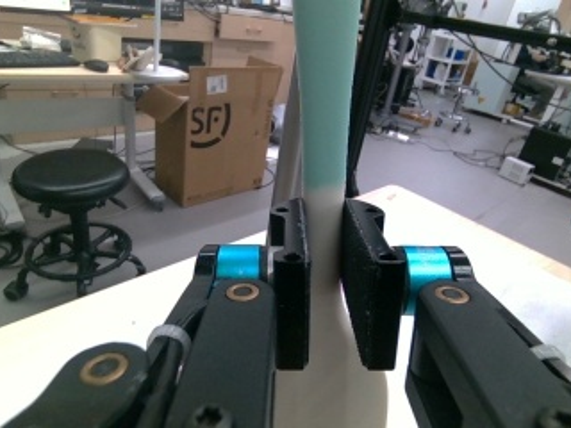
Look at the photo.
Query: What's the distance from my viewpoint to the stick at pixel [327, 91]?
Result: approximately 8.8 cm
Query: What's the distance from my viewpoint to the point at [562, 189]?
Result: approximately 285.5 cm
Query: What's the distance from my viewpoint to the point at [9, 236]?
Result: approximately 146.0 cm
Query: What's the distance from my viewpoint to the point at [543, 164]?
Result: approximately 289.4 cm
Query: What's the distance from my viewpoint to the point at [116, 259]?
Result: approximately 133.8 cm
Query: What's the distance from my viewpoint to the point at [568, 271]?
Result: approximately 69.1 cm
